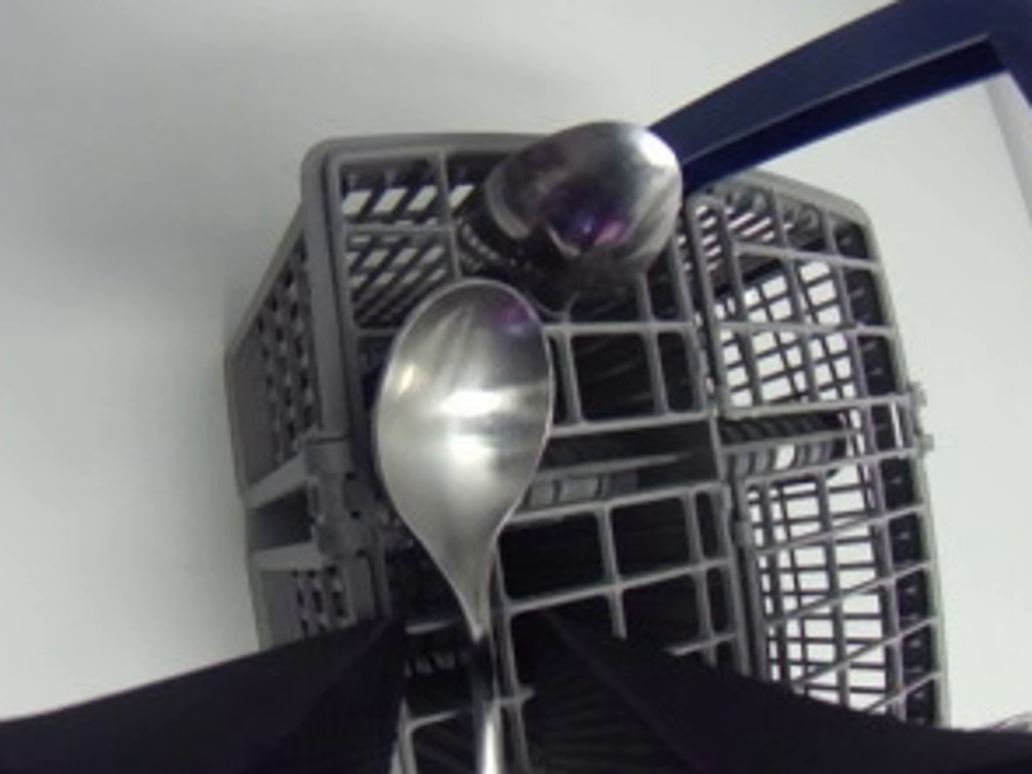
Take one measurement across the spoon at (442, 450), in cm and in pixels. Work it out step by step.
Actual span ≈ 2.4 cm
Edge pixels: (374, 430), (532, 477)
Span in the image = √((532 - 374)² + (477 - 430)²) = 165 px
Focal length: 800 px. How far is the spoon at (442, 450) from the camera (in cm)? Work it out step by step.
Depth = focal length · actual span / span in the image = 800 · 2.4 / 165 = 11.6 cm
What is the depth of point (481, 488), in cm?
11.4
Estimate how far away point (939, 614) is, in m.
0.174
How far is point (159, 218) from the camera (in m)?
0.226
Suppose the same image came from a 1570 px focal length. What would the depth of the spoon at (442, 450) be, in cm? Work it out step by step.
Depth = focal length · actual span / span in the image = 1570 · 2.4 / 165 = 22.8 cm
